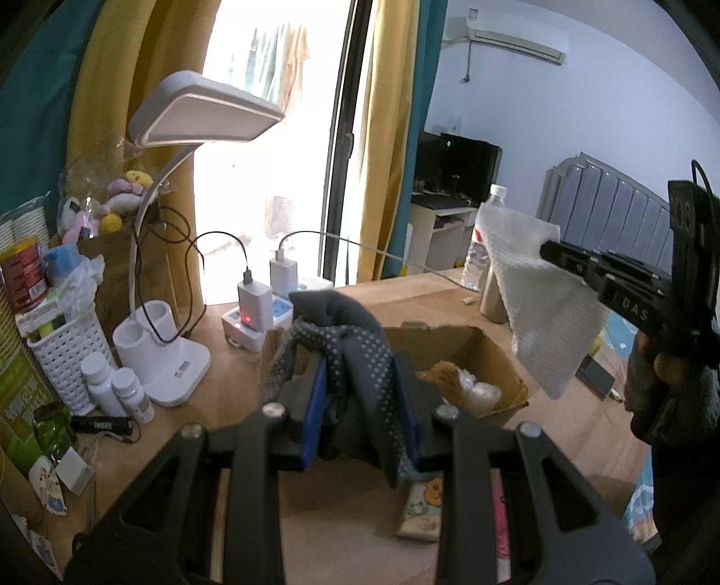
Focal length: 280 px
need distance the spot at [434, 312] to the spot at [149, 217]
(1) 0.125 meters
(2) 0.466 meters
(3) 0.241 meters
2
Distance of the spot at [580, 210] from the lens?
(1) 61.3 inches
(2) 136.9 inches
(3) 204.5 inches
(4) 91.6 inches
1
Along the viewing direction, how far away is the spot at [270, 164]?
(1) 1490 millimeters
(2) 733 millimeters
1
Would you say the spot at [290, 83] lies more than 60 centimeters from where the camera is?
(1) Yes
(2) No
1
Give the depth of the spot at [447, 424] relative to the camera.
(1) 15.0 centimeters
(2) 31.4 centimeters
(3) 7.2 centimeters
3
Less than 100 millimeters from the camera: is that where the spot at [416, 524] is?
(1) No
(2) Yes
1
